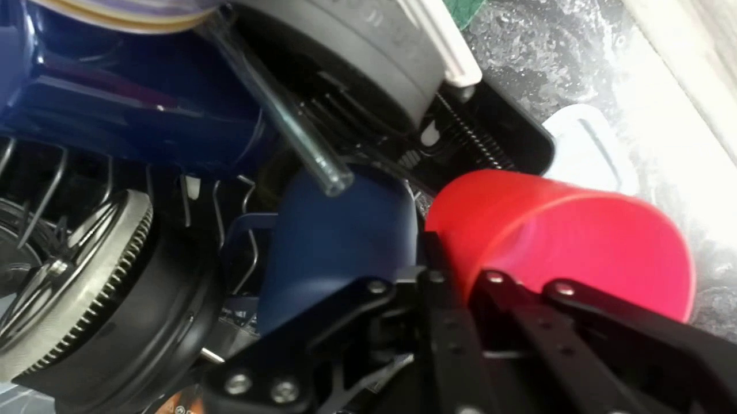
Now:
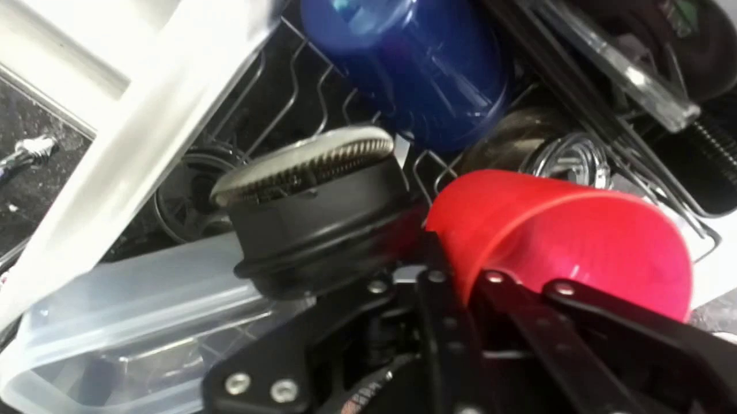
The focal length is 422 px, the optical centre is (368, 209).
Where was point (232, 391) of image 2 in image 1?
on the gripper
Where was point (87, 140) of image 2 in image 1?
out of view
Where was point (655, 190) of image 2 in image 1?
hidden
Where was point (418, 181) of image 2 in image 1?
[224, 203]
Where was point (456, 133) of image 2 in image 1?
[219, 164]
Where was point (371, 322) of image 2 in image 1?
on the gripper
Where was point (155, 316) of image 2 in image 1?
out of view
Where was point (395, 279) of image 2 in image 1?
on the gripper
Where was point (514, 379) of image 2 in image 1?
on the gripper
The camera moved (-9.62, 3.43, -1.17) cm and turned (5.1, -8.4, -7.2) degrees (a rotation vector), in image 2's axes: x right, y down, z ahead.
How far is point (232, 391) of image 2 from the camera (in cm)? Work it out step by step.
Match in image 1: it moves with the camera, so can't triangulate
Estimated depth ≈ 8.2 cm
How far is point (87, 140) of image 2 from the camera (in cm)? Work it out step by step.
Match in image 1: out of view, so can't triangulate
Estimated depth ≈ 38.4 cm
